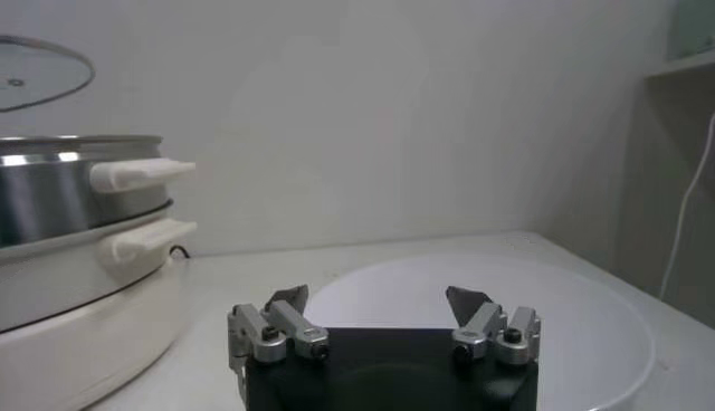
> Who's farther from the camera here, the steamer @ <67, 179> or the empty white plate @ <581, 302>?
The empty white plate
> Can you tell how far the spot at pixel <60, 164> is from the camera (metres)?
0.267 m
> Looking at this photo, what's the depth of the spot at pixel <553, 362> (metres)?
0.310 m
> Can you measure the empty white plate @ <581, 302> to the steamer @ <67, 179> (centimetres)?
46.9 cm
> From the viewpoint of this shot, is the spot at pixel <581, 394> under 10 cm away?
No
